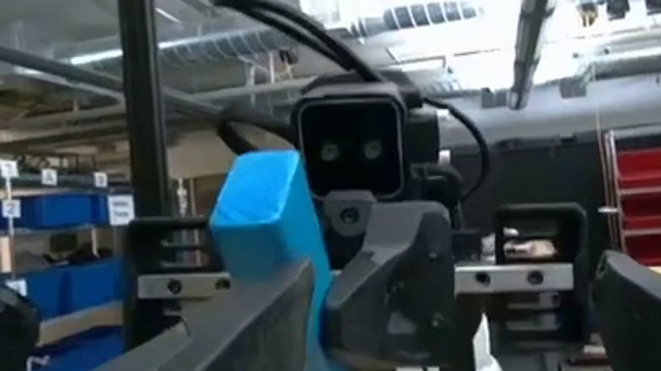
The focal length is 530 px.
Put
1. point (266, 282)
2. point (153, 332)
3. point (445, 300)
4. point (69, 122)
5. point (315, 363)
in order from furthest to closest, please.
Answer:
point (69, 122)
point (153, 332)
point (445, 300)
point (315, 363)
point (266, 282)

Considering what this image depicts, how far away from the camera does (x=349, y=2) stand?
402.3cm

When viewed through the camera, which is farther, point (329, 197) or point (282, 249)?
point (329, 197)

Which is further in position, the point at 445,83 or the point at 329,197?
the point at 445,83

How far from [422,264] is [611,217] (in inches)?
170.41

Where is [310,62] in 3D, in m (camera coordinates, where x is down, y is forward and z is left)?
(-1.162, 5.033, 0.172)

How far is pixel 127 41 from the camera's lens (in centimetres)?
69.9

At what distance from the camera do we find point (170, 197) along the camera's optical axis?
2.333ft

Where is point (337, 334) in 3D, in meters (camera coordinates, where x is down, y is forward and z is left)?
(0.033, 0.116, -0.002)

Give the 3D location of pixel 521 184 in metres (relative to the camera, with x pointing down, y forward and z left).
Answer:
(-0.008, 4.431, -1.684)

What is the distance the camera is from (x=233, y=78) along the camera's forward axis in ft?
16.921

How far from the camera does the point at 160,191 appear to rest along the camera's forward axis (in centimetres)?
69.5

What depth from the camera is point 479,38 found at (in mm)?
4495

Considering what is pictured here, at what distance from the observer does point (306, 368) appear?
0.120m

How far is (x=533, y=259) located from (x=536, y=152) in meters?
4.622

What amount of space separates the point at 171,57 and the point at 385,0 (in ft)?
6.129

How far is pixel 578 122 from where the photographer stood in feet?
14.578

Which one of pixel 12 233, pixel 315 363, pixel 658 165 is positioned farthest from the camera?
pixel 658 165

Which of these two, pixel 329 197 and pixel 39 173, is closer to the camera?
pixel 329 197

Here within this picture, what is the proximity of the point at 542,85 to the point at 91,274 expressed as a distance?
3.978 metres

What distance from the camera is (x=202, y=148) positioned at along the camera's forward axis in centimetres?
509.0

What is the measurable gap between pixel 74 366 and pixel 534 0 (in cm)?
321.8

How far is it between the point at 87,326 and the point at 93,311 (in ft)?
0.326
